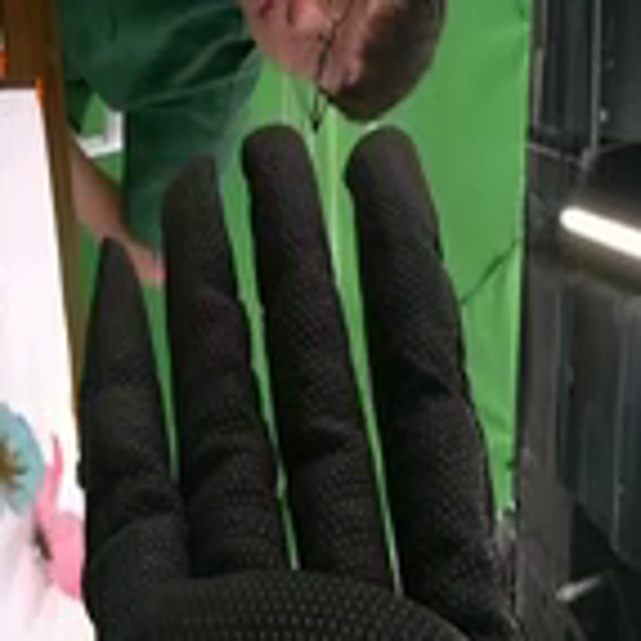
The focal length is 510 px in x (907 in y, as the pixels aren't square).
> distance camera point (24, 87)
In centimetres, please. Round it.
39 centimetres
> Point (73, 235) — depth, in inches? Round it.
19 inches
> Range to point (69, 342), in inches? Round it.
18 inches
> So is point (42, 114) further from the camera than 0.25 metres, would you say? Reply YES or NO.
YES
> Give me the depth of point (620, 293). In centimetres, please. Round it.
246 centimetres
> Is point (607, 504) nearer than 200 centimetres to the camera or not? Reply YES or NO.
NO
